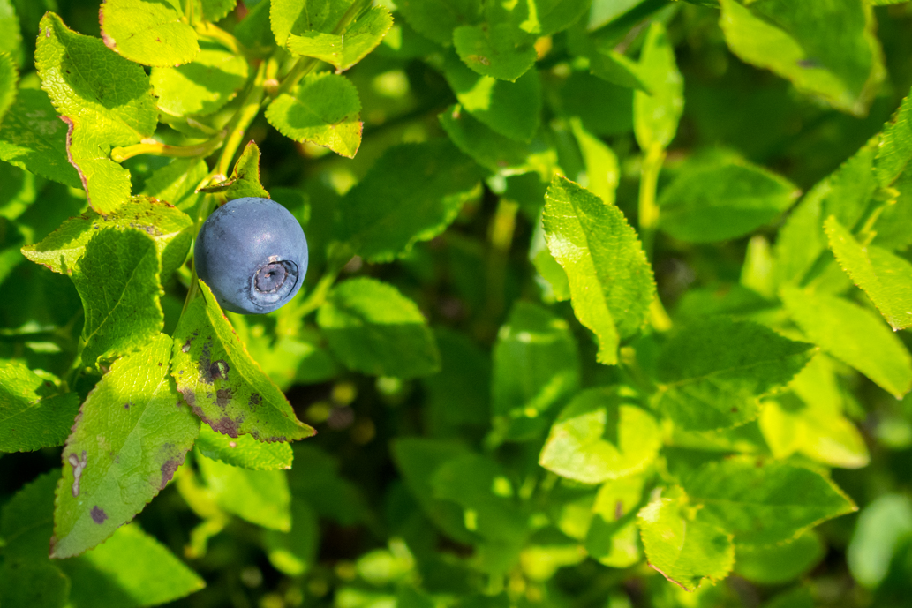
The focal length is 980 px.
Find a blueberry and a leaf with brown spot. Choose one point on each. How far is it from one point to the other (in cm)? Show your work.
Blueberry: pixel (252, 255), depth ≈ 6.7 cm
Leaf with brown spot: pixel (120, 448), depth ≈ 6.5 cm
Offset across the image ≈ 1.6 cm
Depth offset = 6.7 - 6.5 = 0.2 cm
Distance = sqrt(offset across the image^2 + depth offset^2) = sqrt(1.6^2 + 0.2^2) = 1.6 cm
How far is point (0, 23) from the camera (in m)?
0.085
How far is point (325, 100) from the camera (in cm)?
7.2
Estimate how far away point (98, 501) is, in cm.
6.3
